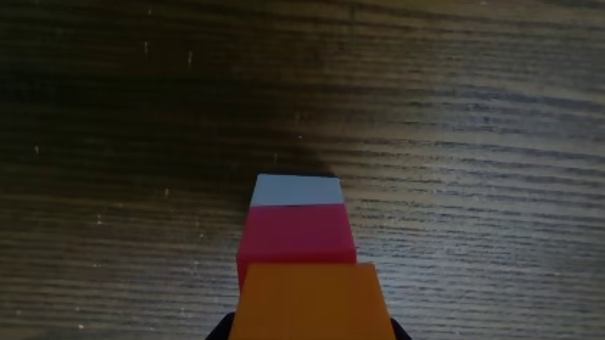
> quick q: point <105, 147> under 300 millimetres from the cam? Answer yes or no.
Yes.
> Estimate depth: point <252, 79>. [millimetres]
140 millimetres.
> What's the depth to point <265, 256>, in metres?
0.100 metres.
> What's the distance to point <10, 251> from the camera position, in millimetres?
The camera is 154 millimetres from point <10, 251>.
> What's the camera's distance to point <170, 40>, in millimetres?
It's about 137 millimetres away.
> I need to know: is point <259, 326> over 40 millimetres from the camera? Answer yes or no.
Yes.
